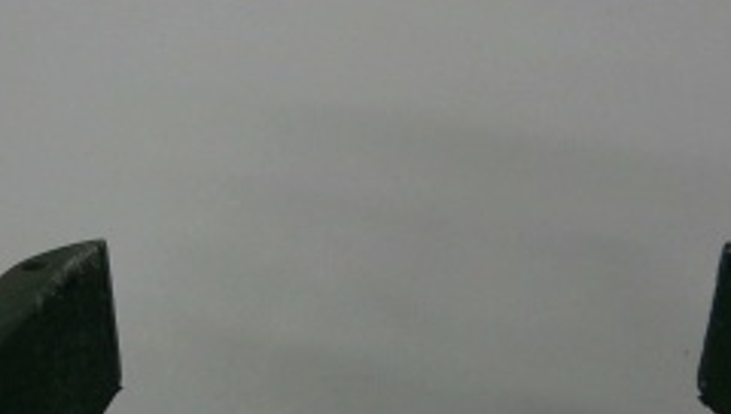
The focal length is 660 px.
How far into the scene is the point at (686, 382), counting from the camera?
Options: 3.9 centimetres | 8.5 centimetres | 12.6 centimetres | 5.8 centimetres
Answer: 12.6 centimetres
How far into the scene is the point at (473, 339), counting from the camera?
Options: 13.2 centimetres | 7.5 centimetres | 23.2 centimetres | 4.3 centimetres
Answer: 13.2 centimetres
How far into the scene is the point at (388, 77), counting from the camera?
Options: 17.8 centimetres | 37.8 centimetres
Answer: 17.8 centimetres
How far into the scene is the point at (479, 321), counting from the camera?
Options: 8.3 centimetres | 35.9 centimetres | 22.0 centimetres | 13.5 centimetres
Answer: 13.5 centimetres
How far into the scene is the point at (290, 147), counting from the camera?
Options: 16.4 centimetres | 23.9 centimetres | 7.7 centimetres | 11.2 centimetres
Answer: 16.4 centimetres
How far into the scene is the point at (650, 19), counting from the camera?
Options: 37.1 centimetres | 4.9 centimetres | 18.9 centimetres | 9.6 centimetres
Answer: 18.9 centimetres
